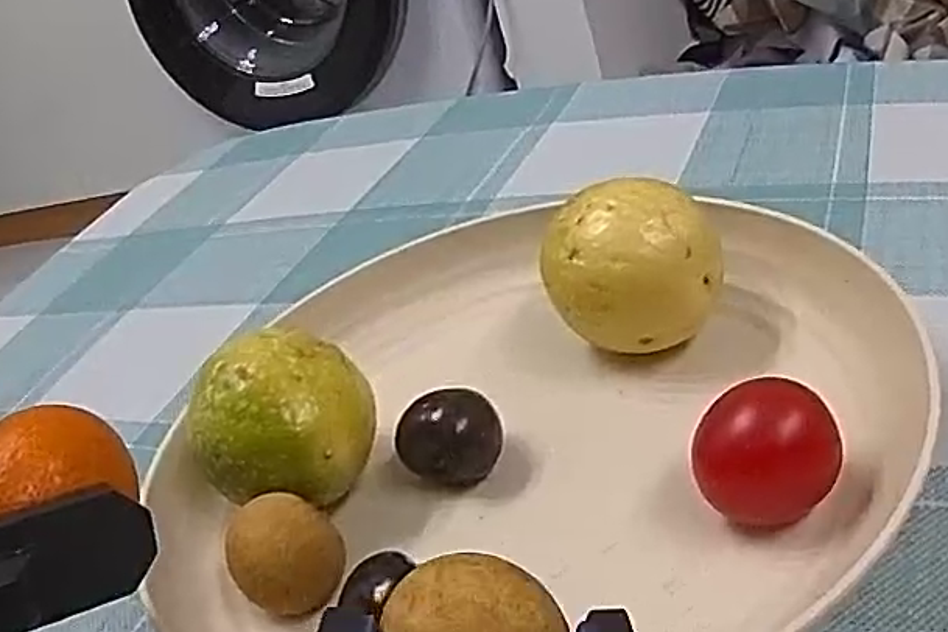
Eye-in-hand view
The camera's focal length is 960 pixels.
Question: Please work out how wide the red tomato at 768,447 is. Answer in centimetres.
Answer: 3.1 centimetres, roughly.

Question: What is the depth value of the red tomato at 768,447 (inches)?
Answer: It's roughly 7.3 inches from the lens.

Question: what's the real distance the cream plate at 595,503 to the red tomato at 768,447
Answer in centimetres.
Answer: The distance is about 5.1 centimetres.

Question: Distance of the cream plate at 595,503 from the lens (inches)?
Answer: 8.8 inches.

